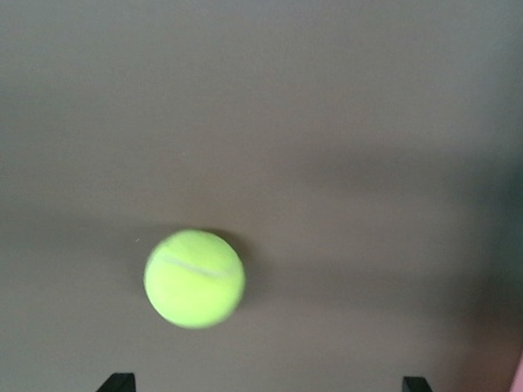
Exceeds 9 cm in width: the ball at 194,279? Answer in JSON. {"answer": false}
Tell me the distance from the camera to the ball at 194,279. Answer in centimeters. Answer in JSON. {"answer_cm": 31.1}
